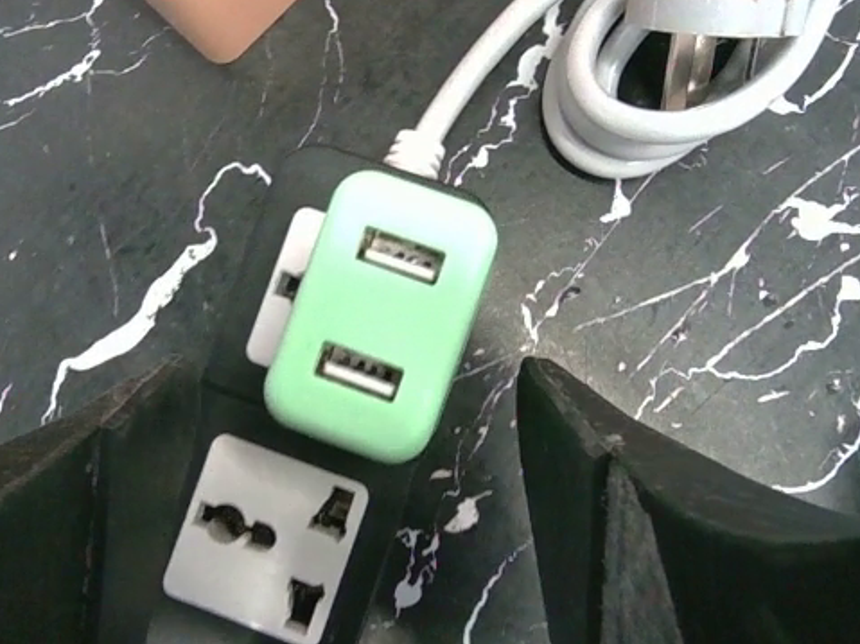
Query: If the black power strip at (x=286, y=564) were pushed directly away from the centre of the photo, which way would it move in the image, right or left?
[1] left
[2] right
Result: [1]
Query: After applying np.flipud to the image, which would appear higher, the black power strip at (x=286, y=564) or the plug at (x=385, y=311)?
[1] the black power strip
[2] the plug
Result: [1]
